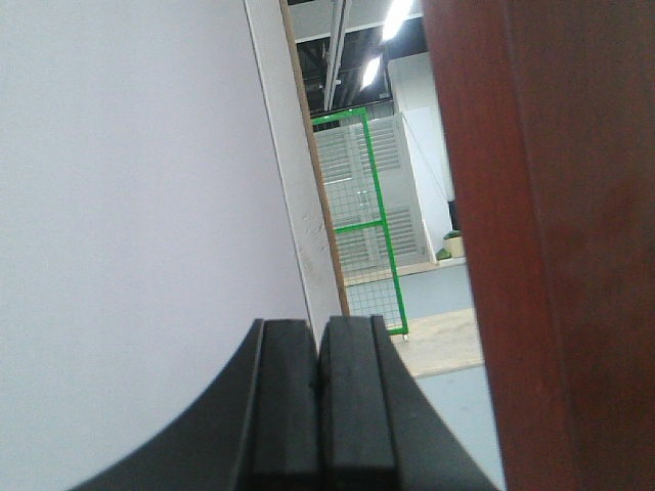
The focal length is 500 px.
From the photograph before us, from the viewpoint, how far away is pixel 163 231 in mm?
619

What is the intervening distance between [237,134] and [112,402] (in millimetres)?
389

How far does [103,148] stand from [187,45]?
0.660ft

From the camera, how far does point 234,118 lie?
2.437ft

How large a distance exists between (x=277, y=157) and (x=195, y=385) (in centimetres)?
37.4

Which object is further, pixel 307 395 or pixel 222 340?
pixel 222 340

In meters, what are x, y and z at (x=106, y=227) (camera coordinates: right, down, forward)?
(-0.238, 0.005, 0.585)

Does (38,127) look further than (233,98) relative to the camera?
No

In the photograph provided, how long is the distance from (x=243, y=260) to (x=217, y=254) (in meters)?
0.042

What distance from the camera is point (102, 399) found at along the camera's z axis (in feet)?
1.831

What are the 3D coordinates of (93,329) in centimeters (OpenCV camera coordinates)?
(-24.3, 11.7, 56.1)

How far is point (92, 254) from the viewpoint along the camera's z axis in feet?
1.874

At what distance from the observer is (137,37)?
0.647 m

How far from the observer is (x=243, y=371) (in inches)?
3.52

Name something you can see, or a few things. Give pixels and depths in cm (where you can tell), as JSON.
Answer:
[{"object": "brown door", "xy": [573, 257]}, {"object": "green mesh fence", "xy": [370, 226]}, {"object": "white wall panel", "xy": [134, 205], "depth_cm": 60.7}]

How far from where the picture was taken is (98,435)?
0.552 meters

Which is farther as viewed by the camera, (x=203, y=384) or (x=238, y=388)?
(x=203, y=384)

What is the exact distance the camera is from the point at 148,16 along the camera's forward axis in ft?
2.187
